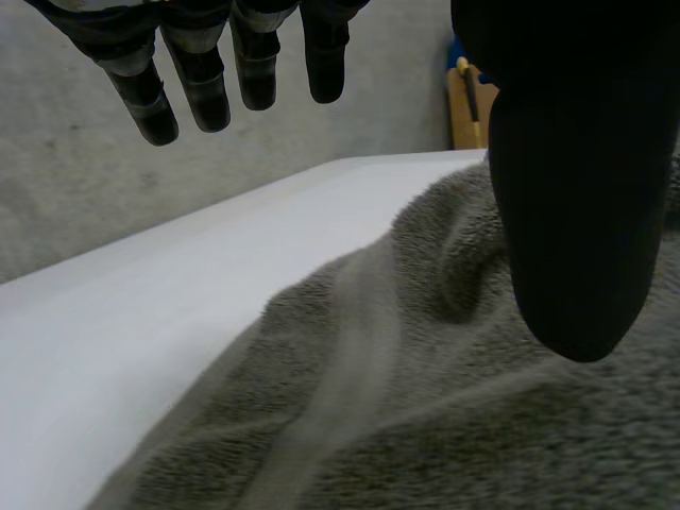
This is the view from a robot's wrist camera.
Prompt: Let me know the depth of pixel (x=194, y=196). (Unit: centimeters)
Response: 71.9

Prompt: am i right that pixel (x=282, y=180) is further from camera than pixel (x=415, y=98)
Response: no

Prompt: How far away does pixel (x=21, y=179) sit from the point where this was shot? (Unit: centimeters)
Response: 53.4

Prompt: How far is pixel (x=393, y=132) from where the picture was taken? (Unit: centimeters)
Response: 113.5

Prompt: whats closer to the camera pixel (x=181, y=292) or pixel (x=397, y=29)
Response: pixel (x=181, y=292)

Prompt: Measure pixel (x=397, y=29) to pixel (x=282, y=180), straight line. (Unit: centimeters)
Response: 58.9

